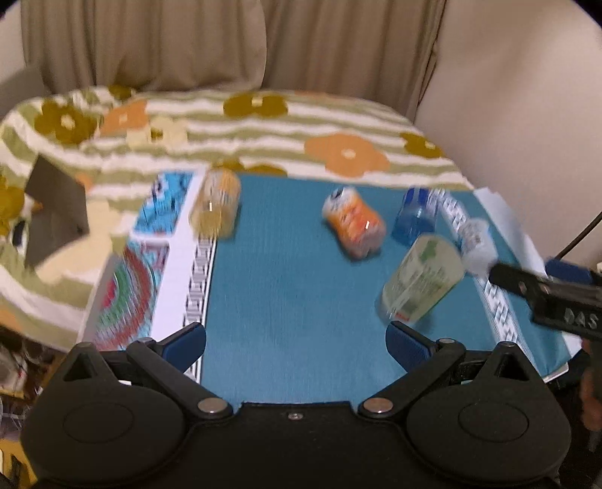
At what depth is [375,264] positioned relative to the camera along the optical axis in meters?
0.373

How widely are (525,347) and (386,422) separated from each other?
1.416 feet

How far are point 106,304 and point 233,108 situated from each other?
0.972 metres

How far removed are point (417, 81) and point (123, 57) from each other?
1.557 metres

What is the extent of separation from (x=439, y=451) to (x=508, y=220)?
58.2 cm

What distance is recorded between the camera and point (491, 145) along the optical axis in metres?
0.861

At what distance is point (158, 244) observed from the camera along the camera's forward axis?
34.6cm

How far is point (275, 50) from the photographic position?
1101 mm

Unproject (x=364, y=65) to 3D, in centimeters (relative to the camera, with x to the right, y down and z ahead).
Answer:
(36.4, -103.7, 119.3)

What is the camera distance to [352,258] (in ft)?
1.229

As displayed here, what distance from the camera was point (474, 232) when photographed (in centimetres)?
37.0

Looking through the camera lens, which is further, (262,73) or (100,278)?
(262,73)

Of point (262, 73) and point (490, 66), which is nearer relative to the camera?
point (490, 66)

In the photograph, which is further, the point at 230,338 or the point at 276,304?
the point at 276,304

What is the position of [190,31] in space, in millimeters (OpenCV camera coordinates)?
(-485, -1062, 901)

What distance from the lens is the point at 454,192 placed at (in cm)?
52.9

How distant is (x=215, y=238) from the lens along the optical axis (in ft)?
1.192

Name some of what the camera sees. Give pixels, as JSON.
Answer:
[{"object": "cable", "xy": [579, 237]}]
